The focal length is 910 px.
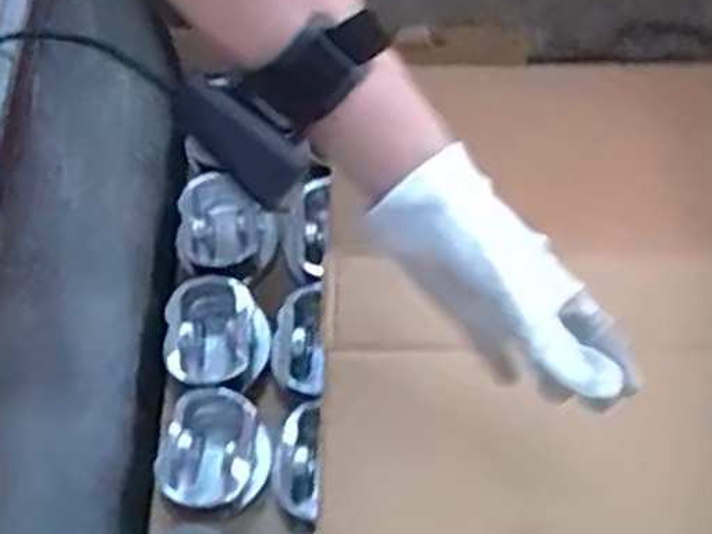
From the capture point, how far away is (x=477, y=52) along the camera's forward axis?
0.833 meters

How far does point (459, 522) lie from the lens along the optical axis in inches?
27.96

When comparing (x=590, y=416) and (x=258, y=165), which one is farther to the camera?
(x=590, y=416)

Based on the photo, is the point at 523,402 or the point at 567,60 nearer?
the point at 523,402

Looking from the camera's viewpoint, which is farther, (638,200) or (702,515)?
(638,200)

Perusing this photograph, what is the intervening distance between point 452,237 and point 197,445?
0.399 meters

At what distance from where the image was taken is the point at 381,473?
2.403 feet

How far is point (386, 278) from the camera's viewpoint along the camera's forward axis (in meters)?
0.780

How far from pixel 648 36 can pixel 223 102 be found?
0.523 m

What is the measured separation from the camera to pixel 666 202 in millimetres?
779

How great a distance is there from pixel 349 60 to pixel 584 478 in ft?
1.395

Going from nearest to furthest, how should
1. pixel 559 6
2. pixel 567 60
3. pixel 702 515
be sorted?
1. pixel 702 515
2. pixel 559 6
3. pixel 567 60

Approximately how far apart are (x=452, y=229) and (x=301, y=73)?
10.1 centimetres

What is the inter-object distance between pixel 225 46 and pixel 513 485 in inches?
17.18

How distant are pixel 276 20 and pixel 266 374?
43.9 centimetres

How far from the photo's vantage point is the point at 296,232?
32.46 inches

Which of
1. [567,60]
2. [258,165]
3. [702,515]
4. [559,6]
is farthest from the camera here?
[567,60]

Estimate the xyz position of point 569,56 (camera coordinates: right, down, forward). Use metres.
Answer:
(0.199, -0.197, 0.845)

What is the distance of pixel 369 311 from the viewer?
76.1 cm

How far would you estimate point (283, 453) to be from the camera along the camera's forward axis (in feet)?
2.385

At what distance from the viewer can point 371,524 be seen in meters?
0.723

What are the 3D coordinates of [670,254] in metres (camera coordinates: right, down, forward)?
(0.266, -0.011, 0.760)

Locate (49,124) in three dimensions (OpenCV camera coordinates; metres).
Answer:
(-0.202, -0.094, 0.605)
